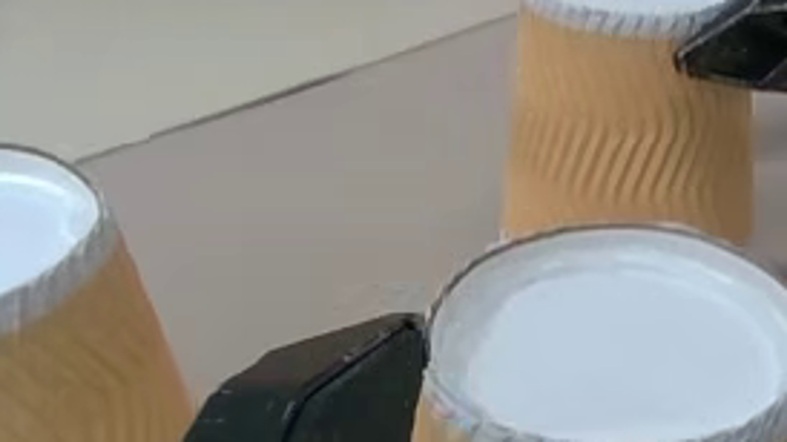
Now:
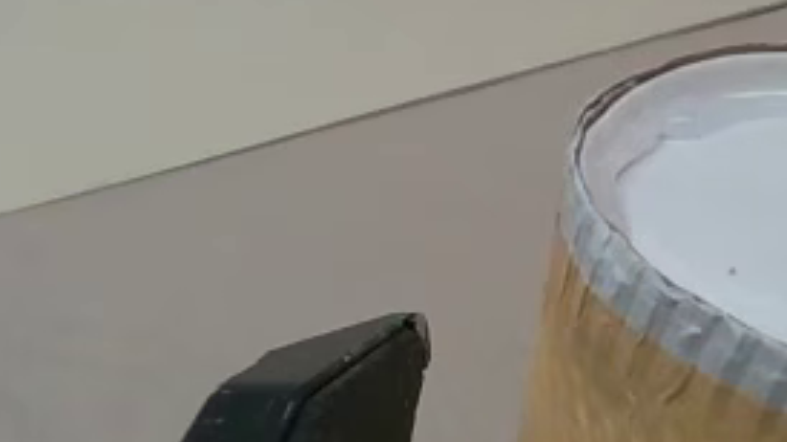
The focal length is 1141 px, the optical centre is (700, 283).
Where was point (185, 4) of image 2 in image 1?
out of view
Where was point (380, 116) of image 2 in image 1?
out of view
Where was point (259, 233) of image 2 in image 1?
out of view
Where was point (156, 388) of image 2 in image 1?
out of view
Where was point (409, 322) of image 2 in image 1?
on the gripper
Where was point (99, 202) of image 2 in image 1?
out of view
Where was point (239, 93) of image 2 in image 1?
out of view
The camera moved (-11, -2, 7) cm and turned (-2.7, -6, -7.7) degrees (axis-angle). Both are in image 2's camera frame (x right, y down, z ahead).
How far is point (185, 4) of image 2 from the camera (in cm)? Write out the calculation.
Match in image 1: out of view, so can't triangulate
Estimated depth ≈ 29.2 cm
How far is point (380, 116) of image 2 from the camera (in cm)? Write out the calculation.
Match in image 1: out of view, so can't triangulate
Estimated depth ≈ 26.1 cm
